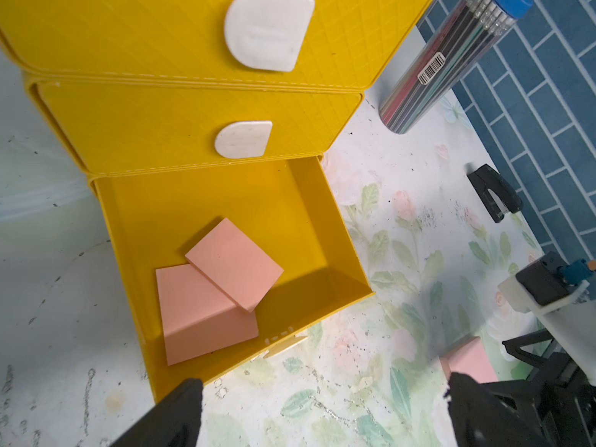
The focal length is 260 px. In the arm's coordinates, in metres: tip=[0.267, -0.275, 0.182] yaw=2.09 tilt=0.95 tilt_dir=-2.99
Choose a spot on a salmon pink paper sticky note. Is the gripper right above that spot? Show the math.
Salmon pink paper sticky note: pixel (227, 256)
Going straight down, the gripper lands at: (242, 362)
Gap right in the image ≈ -0.027 m
Gap up in the image ≈ 0.088 m
Image right, in the arm's axes = (cos(yaw), sin(yaw)) = (cos(2.09), sin(2.09)) = (-0.496, 0.868)
Image up, in the arm's axes = (-sin(yaw), cos(yaw)) = (-0.868, -0.496)
Move = gap right × image right + gap up × image up = -0.027 × (-0.496, 0.868) + 0.088 × (-0.868, -0.496) = (-0.063, -0.067) m
New position = tip + move = (0.267, -0.275) + (-0.063, -0.067) = (0.204, -0.342) m
Length of the move = √((-0.063)² + (-0.067)²) = 0.092 m
Lined up (within 0.02 m)? 0.092 ≥ 0.02, so no
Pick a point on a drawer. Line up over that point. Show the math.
Drawer: pixel (128, 127)
Going straight down, the gripper lands at: (242, 362)
Gap right in the image ≈ -0.096 m
Gap up in the image ≈ 0.115 m
Image right, in the arm's axes = (cos(yaw), sin(yaw)) = (cos(2.09), sin(2.09)) = (-0.496, 0.868)
Image up, in the arm's axes = (-sin(yaw), cos(yaw)) = (-0.868, -0.496)
Move = gap right × image right + gap up × image up = -0.096 × (-0.496, 0.868) + 0.115 × (-0.868, -0.496) = (-0.052, -0.140) m
New position = tip + move = (0.267, -0.275) + (-0.052, -0.140) = (0.215, -0.415) m
Length of the move = √((-0.052)² + (-0.140)²) = 0.149 m
Lined up before the move (within 0.02 m)? 0.149 ≥ 0.02, so no
